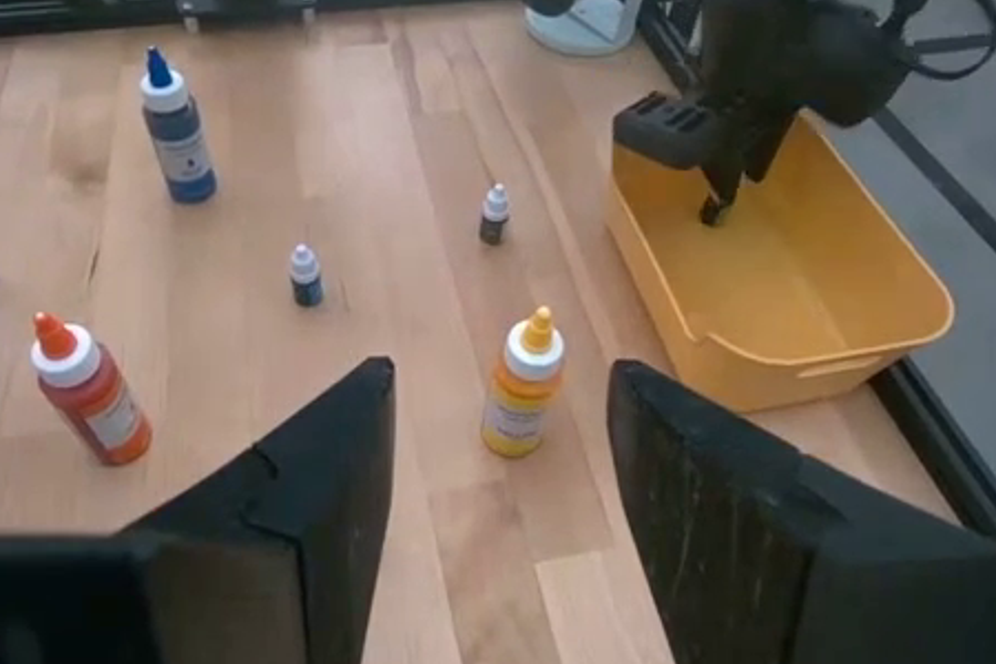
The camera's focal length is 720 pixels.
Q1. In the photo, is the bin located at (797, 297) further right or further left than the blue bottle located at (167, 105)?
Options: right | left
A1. right

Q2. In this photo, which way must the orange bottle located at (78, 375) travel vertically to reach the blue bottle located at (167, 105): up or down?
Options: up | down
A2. up

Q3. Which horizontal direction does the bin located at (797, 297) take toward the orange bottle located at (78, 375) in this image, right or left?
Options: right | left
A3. left

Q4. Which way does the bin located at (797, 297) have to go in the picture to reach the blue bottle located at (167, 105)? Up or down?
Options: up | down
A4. up

